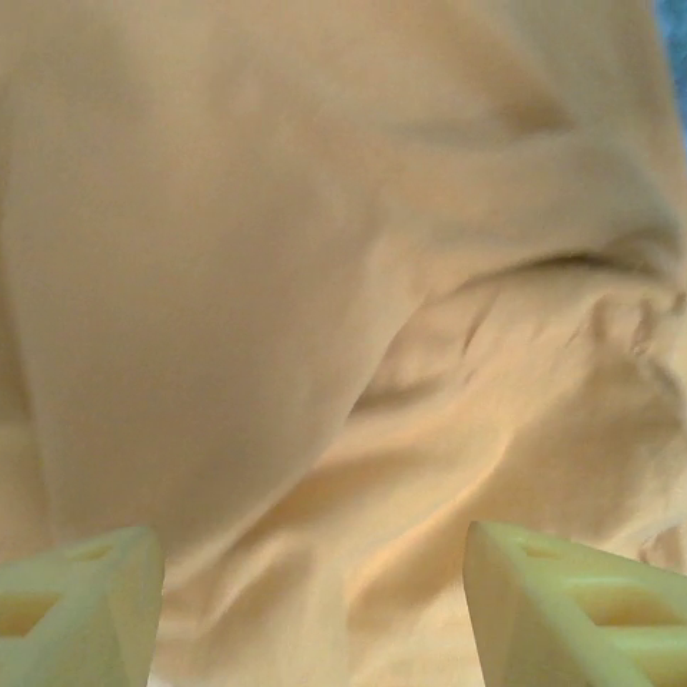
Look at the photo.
Prompt: How far forward, along the gripper's axis, is the fabric near (457, 275) from the tips of the jaws in inches?
Response: 3.6 in

Prompt: aligned with the fabric near (457, 275) within 1 in?
Response: Nope

